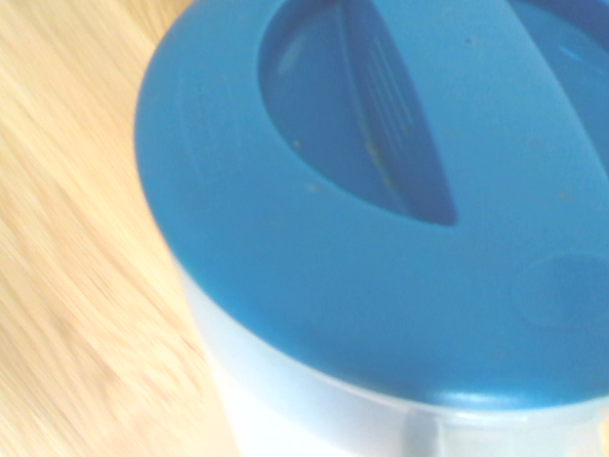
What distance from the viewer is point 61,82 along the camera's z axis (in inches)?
15.56

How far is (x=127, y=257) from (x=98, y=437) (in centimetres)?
11.8

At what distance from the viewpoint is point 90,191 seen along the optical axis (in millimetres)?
397

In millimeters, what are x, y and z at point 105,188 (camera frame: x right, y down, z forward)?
(-127, -26, 398)

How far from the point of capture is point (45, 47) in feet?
1.294

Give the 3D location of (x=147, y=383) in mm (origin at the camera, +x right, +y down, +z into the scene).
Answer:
(-103, 102, 407)

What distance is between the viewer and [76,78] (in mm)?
397

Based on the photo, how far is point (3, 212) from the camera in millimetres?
390

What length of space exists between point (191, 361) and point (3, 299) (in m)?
0.122

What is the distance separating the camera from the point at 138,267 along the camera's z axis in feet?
1.322

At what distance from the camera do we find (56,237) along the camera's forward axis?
394mm

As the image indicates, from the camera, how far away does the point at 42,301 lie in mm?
394

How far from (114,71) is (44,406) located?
0.217m

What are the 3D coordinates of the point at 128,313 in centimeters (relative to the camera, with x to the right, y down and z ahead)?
(-11.3, 5.5, 40.2)

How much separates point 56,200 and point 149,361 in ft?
0.388

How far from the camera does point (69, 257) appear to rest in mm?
396

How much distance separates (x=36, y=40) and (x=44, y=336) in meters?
0.186

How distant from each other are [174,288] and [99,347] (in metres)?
0.059
